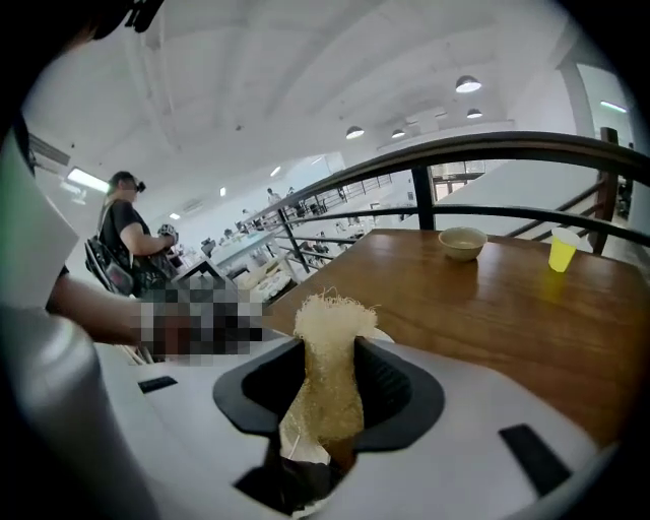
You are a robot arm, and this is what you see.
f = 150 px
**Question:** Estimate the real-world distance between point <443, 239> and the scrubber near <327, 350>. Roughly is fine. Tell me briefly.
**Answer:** The 3D distance between point <443, 239> and the scrubber near <327, 350> comes to 40 cm.

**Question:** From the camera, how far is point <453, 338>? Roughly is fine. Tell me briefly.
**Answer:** The distance from the camera to point <453, 338> is 18 cm.

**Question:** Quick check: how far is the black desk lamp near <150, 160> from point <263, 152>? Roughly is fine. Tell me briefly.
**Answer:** I don't see a black desk lamp.

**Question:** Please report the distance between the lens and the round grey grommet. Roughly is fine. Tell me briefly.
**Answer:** I'd need a view that shows the round grey grommet, and this one doesn't.

